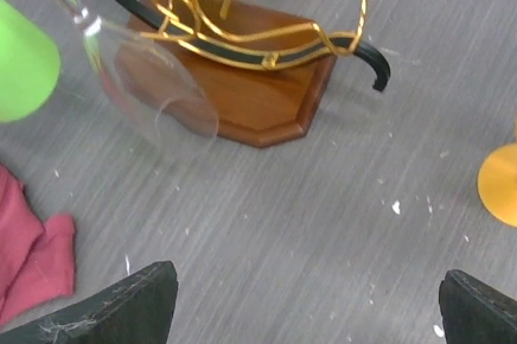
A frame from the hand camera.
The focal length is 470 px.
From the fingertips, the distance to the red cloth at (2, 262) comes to 14.4 inches.
